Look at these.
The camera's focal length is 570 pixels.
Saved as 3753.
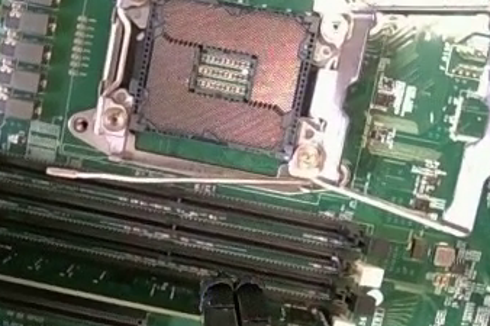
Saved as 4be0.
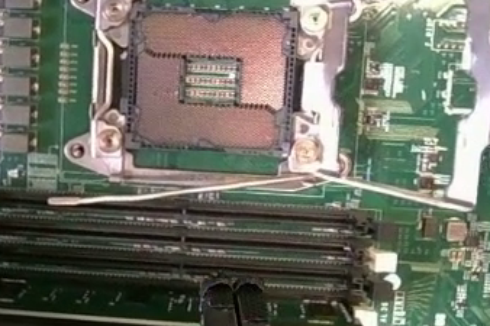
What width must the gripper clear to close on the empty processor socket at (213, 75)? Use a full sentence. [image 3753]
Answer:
The breadth of the empty processor socket at (213, 75) is about 57 mm.
